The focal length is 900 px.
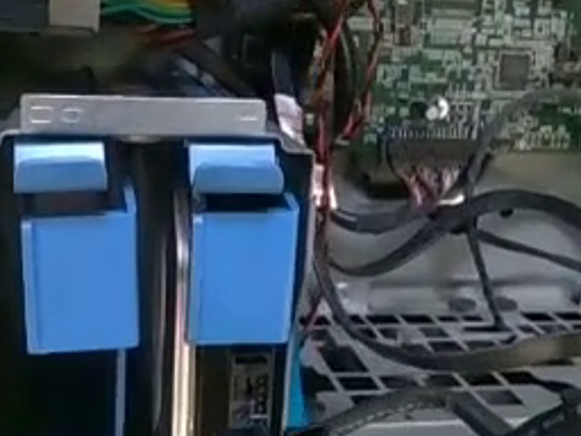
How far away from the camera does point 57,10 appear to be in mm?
197

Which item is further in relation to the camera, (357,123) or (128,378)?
(357,123)

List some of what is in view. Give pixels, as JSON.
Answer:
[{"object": "flat black wire", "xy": [491, 416]}]

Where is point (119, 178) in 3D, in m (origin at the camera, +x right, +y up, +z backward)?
(-0.032, 0.007, -0.165)

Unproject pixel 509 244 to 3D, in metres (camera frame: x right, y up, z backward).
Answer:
(0.082, -0.010, -0.351)

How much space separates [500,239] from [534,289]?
0.027 metres

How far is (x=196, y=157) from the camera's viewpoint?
16.2cm

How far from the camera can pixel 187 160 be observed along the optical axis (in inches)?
6.43

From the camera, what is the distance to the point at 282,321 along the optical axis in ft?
0.571

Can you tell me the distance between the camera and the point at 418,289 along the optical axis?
13.70 inches

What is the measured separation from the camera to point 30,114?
0.503 feet

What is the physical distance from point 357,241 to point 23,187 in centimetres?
19.4

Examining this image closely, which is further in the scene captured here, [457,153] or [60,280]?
[457,153]

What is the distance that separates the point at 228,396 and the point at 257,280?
27mm

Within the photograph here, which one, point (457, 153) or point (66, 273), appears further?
point (457, 153)

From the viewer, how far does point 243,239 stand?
16.8 cm

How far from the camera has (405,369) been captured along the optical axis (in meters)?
0.285
